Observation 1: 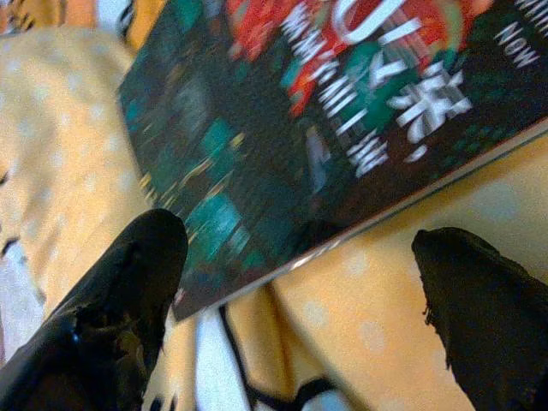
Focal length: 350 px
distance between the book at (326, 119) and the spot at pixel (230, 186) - 5 cm
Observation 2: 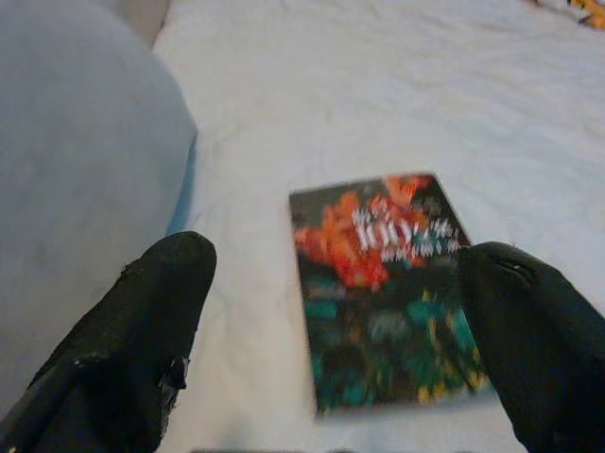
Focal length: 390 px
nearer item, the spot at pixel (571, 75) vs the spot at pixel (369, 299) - the spot at pixel (369, 299)
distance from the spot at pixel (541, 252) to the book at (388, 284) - 14 cm
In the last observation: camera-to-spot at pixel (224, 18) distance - 77 cm
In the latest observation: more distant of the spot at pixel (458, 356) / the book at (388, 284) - the book at (388, 284)
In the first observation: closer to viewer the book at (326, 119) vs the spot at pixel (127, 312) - the spot at pixel (127, 312)
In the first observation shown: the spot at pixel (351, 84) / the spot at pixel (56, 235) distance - 22 cm
